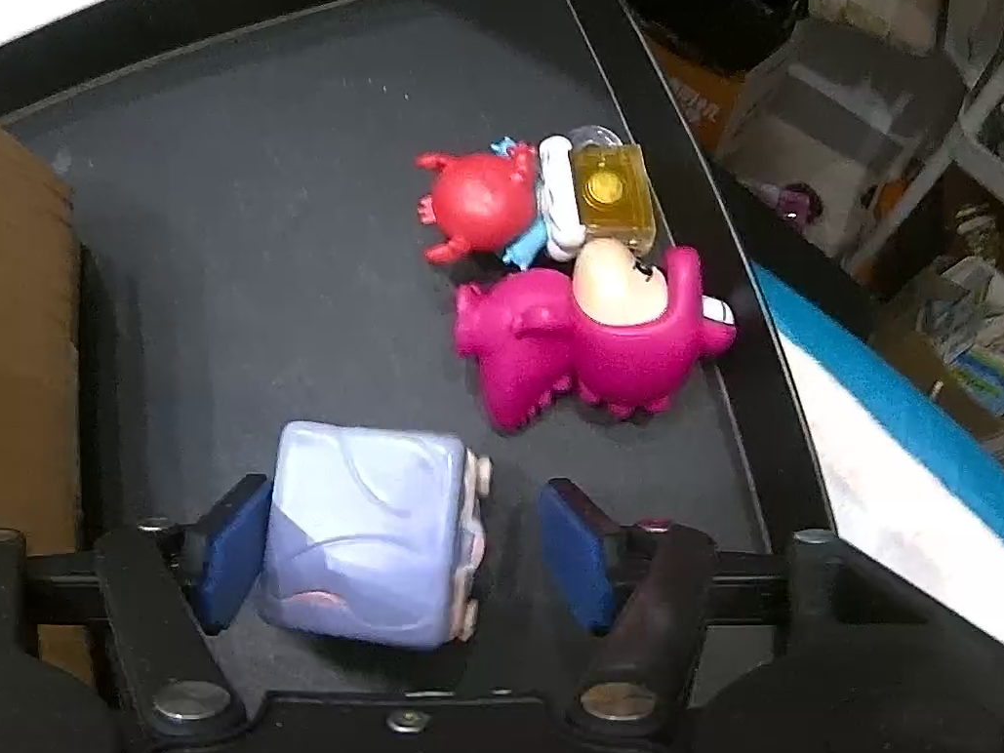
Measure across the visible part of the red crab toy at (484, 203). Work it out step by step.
True span ≈ 3.1 cm
Opposite edges: (418, 211), (535, 198)
Apparent span = √((535 - 418)² + (211 - 198)²) = 118 px
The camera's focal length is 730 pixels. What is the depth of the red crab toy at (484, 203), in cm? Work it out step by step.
Depth = focal length × true span / apparent span = 730 × 3.1 / 118 = 19.2 cm
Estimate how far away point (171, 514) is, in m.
0.191
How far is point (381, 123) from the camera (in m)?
0.225
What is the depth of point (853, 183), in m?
0.721
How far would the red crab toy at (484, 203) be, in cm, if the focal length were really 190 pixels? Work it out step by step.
Depth = focal length × true span / apparent span = 190 × 3.1 / 118 = 5.0 cm
